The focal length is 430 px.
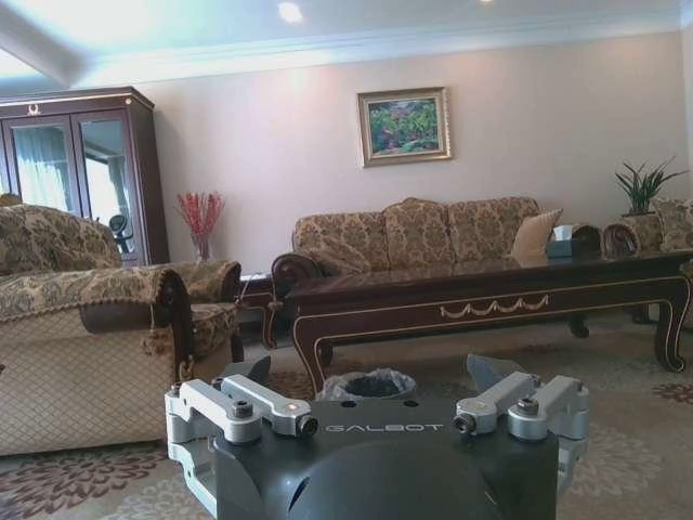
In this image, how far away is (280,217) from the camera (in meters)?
3.653

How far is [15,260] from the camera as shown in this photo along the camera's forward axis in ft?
4.967

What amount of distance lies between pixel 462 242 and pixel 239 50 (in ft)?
8.048

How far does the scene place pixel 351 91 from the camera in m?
3.643

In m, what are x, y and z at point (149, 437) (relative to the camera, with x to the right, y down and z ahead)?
(-0.686, 0.593, 1.457)

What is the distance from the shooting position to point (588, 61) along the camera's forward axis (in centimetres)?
368.6

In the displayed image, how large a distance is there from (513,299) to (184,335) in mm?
1279

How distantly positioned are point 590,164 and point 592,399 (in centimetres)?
281.3

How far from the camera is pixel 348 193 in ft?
12.030

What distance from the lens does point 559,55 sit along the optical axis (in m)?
3.679

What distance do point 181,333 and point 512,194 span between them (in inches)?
121.46

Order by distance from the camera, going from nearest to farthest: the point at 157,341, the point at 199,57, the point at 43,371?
the point at 157,341 → the point at 43,371 → the point at 199,57

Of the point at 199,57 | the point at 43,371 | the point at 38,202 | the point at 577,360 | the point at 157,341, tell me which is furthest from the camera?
the point at 199,57

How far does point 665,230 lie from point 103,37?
412.3 centimetres

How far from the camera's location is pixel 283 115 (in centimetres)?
363.1

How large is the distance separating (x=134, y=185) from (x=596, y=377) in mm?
3216

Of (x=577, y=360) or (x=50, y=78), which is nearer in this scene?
(x=577, y=360)

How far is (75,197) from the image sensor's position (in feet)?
10.549

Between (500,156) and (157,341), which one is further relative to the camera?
(500,156)

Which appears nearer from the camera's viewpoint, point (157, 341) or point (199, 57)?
point (157, 341)

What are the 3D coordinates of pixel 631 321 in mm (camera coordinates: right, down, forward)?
(1783, 353, 2667)

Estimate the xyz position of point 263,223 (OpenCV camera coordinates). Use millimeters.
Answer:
(-730, -356, 3650)

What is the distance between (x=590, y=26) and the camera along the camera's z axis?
3.667 meters
